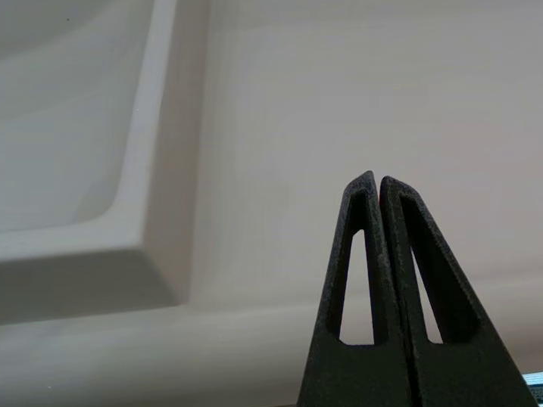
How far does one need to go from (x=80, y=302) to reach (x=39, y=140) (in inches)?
8.11

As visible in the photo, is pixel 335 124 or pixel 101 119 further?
pixel 101 119

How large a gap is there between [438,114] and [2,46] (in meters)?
0.393

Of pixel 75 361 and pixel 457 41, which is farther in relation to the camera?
pixel 457 41

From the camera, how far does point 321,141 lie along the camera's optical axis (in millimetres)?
314

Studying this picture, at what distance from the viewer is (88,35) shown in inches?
18.17

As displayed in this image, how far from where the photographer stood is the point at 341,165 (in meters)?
0.300

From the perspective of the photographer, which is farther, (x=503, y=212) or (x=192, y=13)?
(x=192, y=13)

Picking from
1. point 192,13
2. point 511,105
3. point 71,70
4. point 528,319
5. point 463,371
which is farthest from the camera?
point 71,70

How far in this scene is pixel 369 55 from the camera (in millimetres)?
359

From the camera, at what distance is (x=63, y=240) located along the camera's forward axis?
0.226 metres

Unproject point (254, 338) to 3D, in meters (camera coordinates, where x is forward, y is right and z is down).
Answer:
(0.241, -0.008, 0.066)

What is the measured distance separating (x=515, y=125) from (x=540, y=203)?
0.063m

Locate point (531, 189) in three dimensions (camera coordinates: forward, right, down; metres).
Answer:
(0.269, 0.153, -0.009)

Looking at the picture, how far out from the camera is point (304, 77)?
353 mm

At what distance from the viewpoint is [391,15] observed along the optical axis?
0.385m

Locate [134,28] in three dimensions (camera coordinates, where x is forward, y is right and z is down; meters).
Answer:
(0.433, -0.112, -0.147)

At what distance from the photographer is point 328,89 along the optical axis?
0.343 meters

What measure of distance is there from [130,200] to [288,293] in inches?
3.49

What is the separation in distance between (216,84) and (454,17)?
19.4 centimetres

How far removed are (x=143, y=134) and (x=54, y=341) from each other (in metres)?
0.111

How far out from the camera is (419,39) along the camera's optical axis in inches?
14.28

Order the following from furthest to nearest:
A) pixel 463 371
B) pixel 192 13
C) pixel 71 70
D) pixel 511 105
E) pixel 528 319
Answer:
pixel 71 70, pixel 192 13, pixel 511 105, pixel 528 319, pixel 463 371
